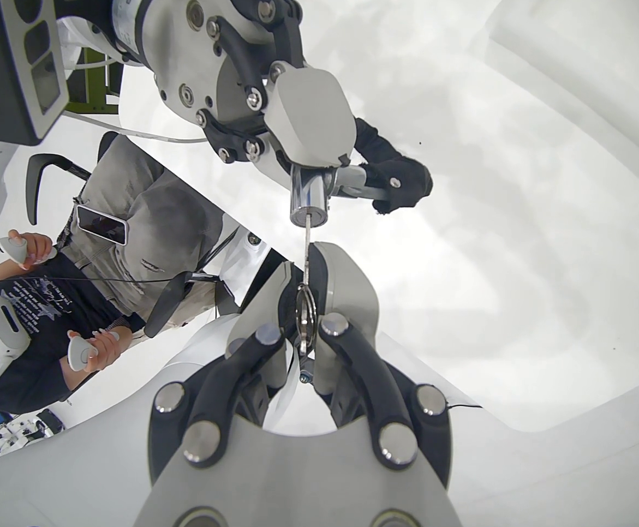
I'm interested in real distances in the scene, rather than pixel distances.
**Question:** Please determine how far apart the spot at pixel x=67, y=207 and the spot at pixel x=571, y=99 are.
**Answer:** Best guess: 2431 millimeters.

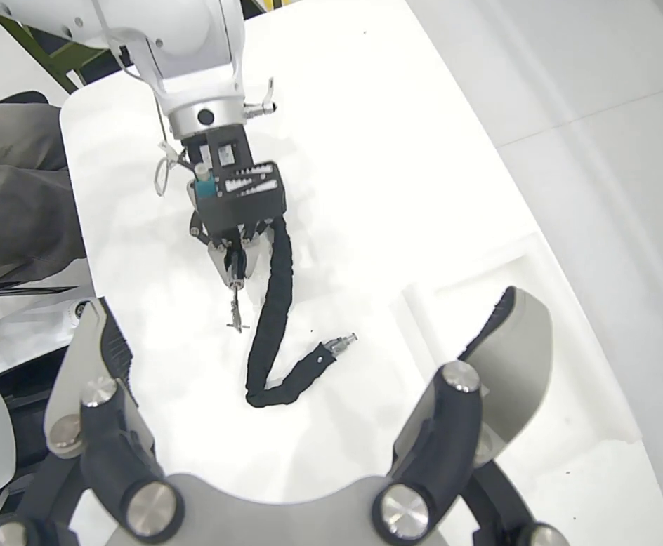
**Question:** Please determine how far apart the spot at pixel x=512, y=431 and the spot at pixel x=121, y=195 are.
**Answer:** Best guess: 543 millimeters.

